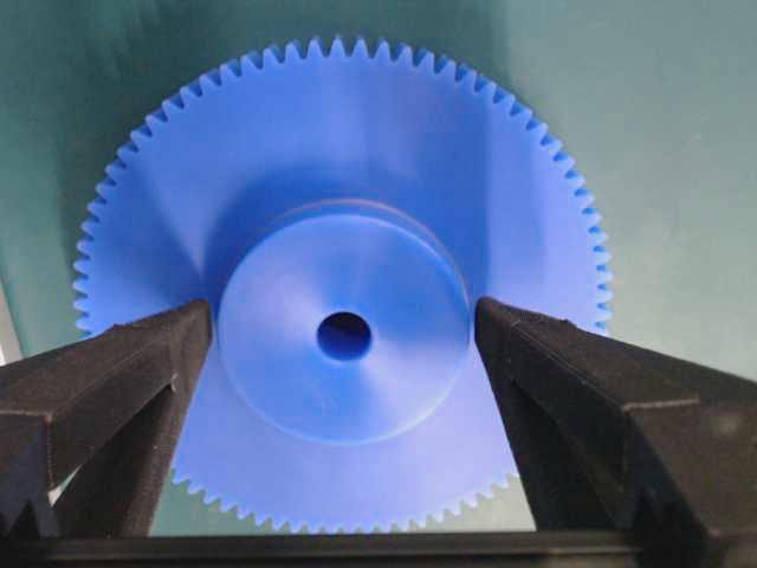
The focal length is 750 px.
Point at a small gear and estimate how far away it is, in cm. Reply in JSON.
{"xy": [344, 285], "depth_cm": 16.9}
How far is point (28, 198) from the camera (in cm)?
18.3
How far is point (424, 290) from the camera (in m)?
0.170
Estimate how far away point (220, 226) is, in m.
0.172
